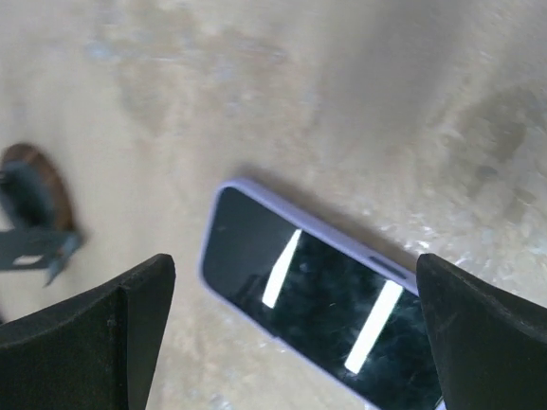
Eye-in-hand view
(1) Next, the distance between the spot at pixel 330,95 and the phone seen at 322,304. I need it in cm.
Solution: 10.0
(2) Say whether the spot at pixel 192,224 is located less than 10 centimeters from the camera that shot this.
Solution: No.
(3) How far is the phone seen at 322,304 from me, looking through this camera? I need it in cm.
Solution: 20.1
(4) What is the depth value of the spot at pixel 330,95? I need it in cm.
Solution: 18.6
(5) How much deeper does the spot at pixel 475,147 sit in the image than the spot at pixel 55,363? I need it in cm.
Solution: 8.0
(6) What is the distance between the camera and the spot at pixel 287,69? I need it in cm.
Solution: 19.4
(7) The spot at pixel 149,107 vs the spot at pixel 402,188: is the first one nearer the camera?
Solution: No.
